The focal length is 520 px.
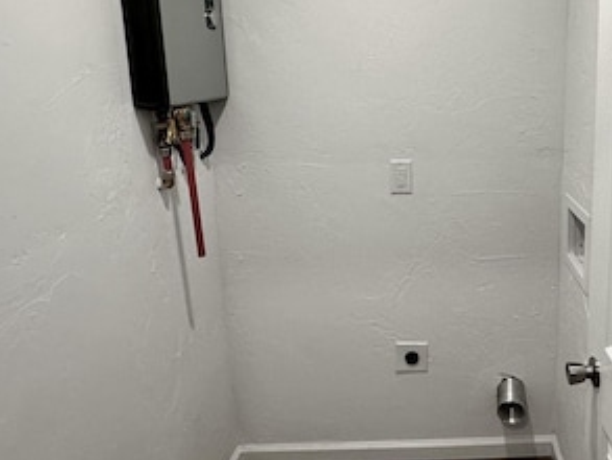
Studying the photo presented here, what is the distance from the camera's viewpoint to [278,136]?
5.65 feet

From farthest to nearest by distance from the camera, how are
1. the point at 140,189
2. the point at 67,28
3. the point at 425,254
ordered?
the point at 425,254, the point at 140,189, the point at 67,28

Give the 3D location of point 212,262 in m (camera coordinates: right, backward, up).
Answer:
(-0.27, -1.86, -0.09)

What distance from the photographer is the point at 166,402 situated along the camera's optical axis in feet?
5.35

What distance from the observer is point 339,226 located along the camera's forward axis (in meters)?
1.77

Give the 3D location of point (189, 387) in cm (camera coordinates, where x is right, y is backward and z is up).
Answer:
(-30, -175, -45)

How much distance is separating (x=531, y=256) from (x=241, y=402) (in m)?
1.17

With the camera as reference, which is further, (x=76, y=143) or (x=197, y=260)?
(x=197, y=260)

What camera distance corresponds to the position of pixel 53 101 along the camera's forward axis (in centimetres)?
117

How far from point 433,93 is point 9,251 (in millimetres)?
1096

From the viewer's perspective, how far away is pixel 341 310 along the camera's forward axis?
1871 mm

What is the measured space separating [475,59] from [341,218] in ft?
2.23

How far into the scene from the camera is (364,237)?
1.77 m

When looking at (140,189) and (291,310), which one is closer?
(140,189)

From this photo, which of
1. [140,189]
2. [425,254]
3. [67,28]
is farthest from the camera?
[425,254]

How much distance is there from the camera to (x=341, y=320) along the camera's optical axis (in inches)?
74.1

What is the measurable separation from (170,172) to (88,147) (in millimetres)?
293

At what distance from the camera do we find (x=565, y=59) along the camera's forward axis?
1414 millimetres

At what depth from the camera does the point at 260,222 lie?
1.83 metres

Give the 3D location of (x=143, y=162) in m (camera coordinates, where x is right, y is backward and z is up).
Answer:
(-0.38, -1.46, 0.19)

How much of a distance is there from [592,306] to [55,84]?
3.78 ft

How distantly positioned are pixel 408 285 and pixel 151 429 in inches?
31.9
